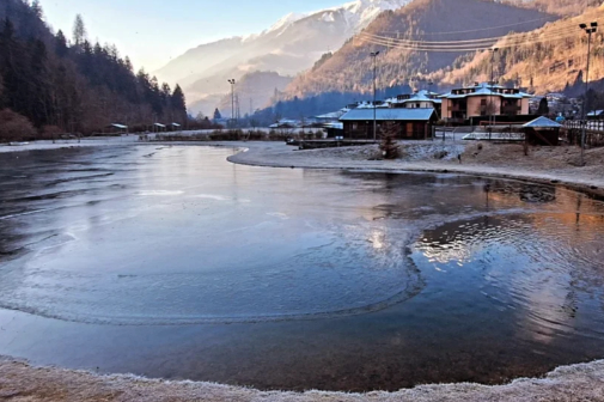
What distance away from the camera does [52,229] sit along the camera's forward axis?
51.1ft

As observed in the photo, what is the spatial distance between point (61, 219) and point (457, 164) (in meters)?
31.9

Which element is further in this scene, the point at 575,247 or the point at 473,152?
the point at 473,152

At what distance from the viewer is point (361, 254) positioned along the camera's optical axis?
1251 centimetres

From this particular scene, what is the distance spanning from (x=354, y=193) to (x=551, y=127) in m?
26.4

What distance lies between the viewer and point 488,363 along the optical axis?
661 cm

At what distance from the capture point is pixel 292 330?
25.7ft

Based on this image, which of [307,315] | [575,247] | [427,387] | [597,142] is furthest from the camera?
[597,142]

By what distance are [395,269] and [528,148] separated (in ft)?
112

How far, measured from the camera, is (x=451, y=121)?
78.8 m

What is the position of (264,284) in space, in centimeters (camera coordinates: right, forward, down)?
(-87, 1019, 193)

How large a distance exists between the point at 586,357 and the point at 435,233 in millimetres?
8334

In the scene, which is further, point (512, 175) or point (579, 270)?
point (512, 175)

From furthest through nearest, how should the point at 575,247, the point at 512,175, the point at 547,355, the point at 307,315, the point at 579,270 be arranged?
the point at 512,175, the point at 575,247, the point at 579,270, the point at 307,315, the point at 547,355

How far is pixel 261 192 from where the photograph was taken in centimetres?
2432

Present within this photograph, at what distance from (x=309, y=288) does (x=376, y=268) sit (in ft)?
7.40

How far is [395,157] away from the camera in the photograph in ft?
145

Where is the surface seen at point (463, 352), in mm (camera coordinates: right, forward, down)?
(2523, 6969, 2361)

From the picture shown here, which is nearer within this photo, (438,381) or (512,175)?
(438,381)

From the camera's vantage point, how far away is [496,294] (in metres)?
9.51

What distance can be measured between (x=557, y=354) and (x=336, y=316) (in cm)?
362

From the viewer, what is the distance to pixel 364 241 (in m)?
13.9

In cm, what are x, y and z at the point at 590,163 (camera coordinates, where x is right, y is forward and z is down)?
(2120, 3259, -280)
